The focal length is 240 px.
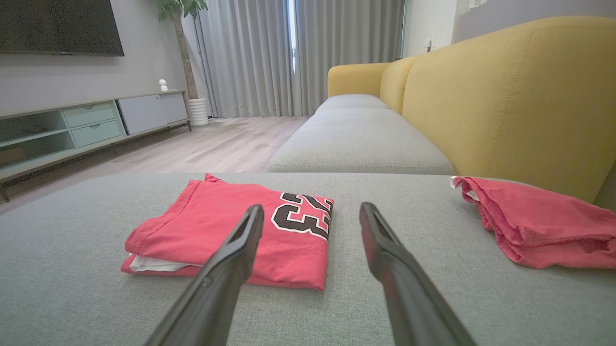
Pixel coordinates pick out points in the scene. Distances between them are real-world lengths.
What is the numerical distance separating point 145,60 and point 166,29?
0.63 meters

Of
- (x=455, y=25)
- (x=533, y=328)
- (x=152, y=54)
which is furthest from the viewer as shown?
(x=152, y=54)

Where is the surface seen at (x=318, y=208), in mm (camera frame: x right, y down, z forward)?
(12, 21, 288)

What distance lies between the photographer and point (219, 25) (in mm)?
3349

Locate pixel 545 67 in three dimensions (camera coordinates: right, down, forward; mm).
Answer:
(473, -250, 448)

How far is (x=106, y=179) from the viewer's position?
1.783 feet

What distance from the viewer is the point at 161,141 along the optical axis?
98.54 inches

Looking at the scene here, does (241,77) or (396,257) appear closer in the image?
(396,257)

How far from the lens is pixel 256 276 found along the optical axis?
0.734 feet

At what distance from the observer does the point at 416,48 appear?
233.6 centimetres

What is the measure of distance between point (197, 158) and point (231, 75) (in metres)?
2.32

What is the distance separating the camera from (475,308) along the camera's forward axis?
199 mm

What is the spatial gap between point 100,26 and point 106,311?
294.5 centimetres

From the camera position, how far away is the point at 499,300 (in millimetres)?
203

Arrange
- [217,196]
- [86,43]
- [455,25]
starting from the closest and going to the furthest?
[217,196], [455,25], [86,43]

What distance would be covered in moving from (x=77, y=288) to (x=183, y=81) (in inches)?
144.63

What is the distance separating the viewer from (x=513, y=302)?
20.1cm

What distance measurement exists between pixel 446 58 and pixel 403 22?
277.5 cm

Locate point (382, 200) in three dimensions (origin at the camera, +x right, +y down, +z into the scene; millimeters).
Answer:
(113, 13, 359)

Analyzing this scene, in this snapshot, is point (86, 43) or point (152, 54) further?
point (152, 54)

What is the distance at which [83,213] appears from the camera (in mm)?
373

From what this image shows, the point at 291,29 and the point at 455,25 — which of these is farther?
the point at 291,29

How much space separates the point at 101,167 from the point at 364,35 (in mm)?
3289
